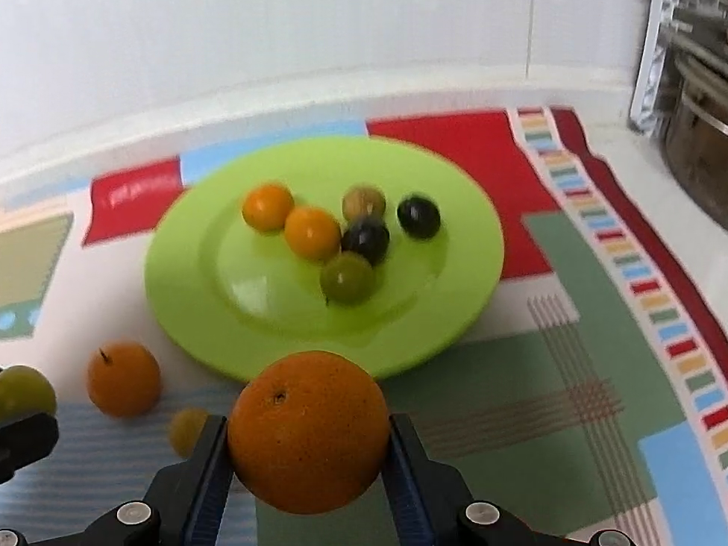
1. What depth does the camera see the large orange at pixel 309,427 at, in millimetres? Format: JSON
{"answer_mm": 97}
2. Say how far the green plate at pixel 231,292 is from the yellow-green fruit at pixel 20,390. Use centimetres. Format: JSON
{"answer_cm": 15.2}
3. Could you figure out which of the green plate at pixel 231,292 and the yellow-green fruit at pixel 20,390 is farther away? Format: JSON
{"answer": "green plate"}
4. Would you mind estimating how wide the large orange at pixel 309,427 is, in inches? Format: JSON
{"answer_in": 1.5}
